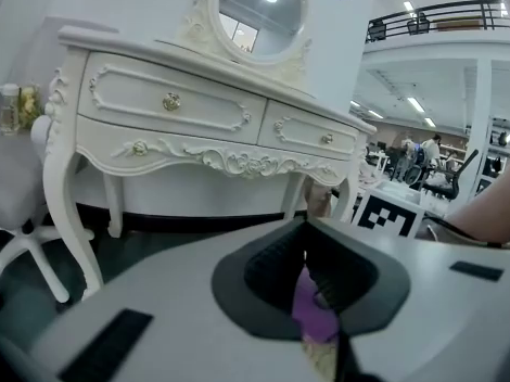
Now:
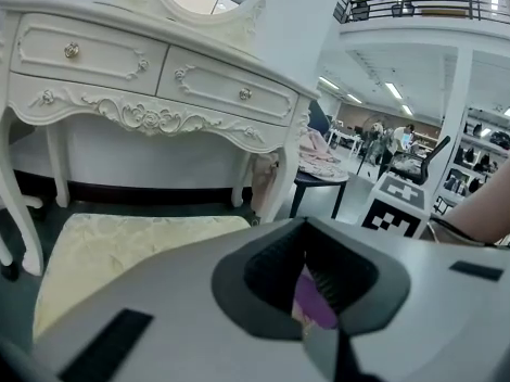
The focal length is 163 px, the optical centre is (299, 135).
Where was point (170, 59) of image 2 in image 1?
[269, 112]
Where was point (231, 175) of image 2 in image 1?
[285, 200]
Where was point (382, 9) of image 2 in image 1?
[398, 26]
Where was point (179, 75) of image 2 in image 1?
[278, 126]
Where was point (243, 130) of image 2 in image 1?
[323, 168]
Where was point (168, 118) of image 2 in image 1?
[267, 164]
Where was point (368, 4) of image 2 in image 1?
[384, 23]
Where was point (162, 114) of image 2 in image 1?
[263, 161]
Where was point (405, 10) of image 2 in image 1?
[421, 26]
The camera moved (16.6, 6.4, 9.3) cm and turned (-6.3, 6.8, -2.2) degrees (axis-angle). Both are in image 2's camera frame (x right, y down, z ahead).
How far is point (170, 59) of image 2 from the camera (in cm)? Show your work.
Same point in image 1: (269, 112)
Lens distortion: too large to triangulate
Depth by eye ≈ 28.3 cm
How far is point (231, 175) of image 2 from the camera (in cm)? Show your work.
Same point in image 1: (285, 200)
Lens distortion: small
Corrected for the turn = (285, 200) rotated by (6.3, -6.8, 2.2) degrees = (264, 180)
Parallax in x = 264 - 231 = 33 px
Pixels from centre = 264 - 299 = -35 px
Depth = (focal length × move right - pixels from centre × move ahead) / parallax = (163 × 16.6 - (-35) × 9.3) / 33 = (2705.8 - (-325.5)) / 33 = 3031.3 / 33 = 91.9 cm
